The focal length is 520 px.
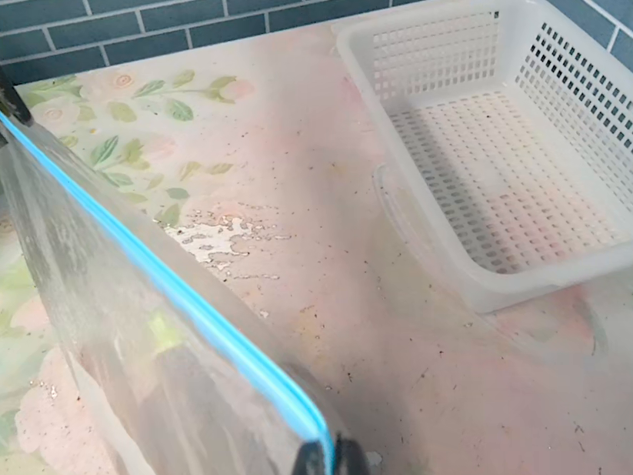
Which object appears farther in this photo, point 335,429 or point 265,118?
point 265,118

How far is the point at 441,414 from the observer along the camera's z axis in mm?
428

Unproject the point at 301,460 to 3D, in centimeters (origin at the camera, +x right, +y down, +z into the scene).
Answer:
(-0.2, 3.4, 9.2)

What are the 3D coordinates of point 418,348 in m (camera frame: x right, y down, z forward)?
(0.087, 0.086, 0.460)

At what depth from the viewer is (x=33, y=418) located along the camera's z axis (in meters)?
0.433

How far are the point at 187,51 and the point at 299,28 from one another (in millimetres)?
169

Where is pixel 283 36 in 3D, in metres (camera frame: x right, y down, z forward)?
(-0.048, -0.280, 0.742)

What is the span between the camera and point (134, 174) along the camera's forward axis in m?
0.584

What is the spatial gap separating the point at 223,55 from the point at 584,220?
499mm

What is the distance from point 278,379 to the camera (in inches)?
3.71

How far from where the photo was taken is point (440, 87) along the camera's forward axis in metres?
0.617

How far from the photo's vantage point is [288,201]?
557 millimetres

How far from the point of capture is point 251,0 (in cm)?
75.7

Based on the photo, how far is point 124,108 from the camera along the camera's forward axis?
25.73 inches

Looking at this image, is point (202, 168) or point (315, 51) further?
point (315, 51)

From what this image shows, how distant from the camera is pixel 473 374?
445 millimetres

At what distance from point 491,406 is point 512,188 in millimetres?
218

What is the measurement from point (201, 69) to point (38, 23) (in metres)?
0.228

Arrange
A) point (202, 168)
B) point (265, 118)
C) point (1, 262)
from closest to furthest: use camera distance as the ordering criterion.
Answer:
point (1, 262) → point (202, 168) → point (265, 118)

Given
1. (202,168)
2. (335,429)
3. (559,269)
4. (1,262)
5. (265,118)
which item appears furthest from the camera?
(265,118)

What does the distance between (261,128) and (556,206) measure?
13.36 inches

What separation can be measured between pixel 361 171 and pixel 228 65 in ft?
0.865
